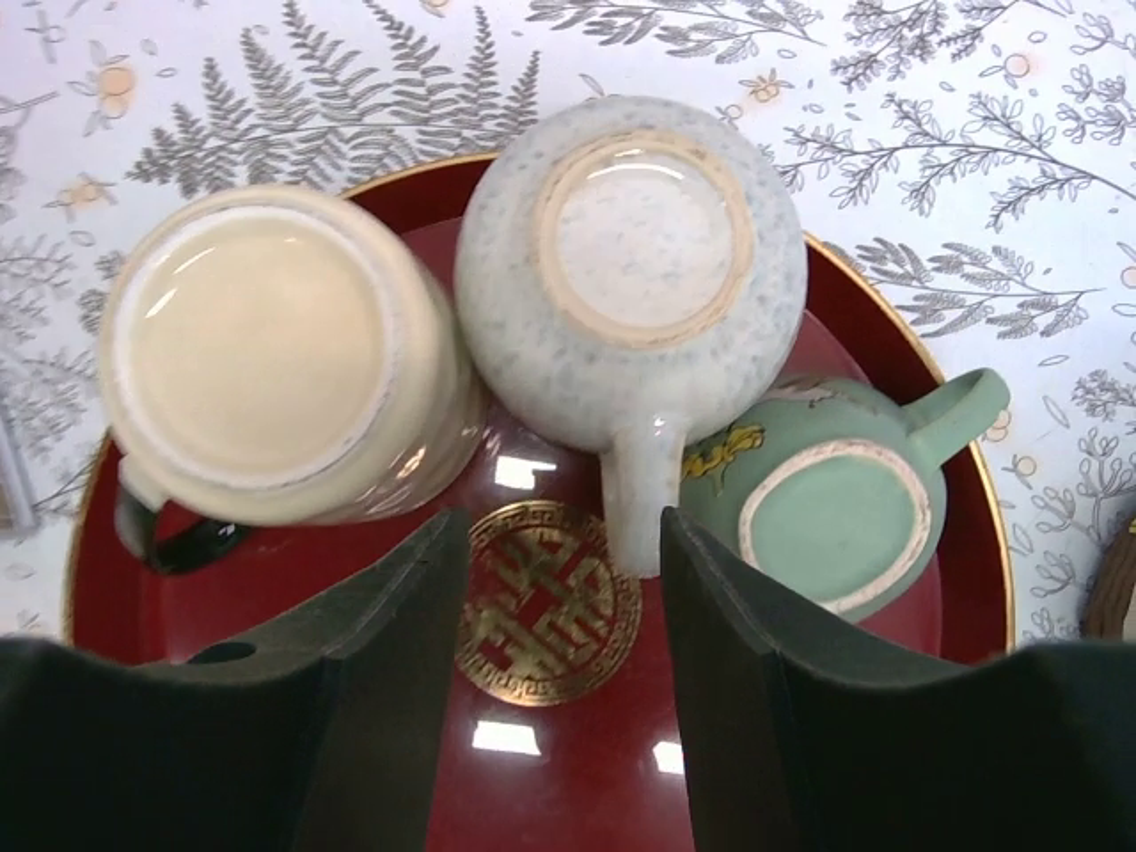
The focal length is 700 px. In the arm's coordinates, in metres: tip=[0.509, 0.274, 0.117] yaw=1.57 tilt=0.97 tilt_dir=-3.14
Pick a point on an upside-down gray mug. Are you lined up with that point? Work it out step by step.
Upside-down gray mug: at (622, 267)
Spot straight below the gripper: (568, 515)
Offset right in the picture ~ 0.014 m
Offset up in the picture ~ 0.059 m
Picture right, in the arm's axes = (cos(yaw), sin(yaw)) = (cos(1.57), sin(1.57)) = (0.001, 1.000)
Picture up, in the arm's axes = (-sin(yaw), cos(yaw)) = (-1.000, 0.001)
Move = offset right * picture right + offset up * picture up = 0.014 * (0.001, 1.000) + 0.059 * (-1.000, 0.001) = (-0.059, 0.014) m
Goal = tip + move = (0.509, 0.274) + (-0.059, 0.014) = (0.450, 0.288) m
Distance to move = sqrt((-0.059)**2 + 0.014**2) = 0.061 m
Lined up (within 0.02 m)? 0.061 >= 0.02, so no
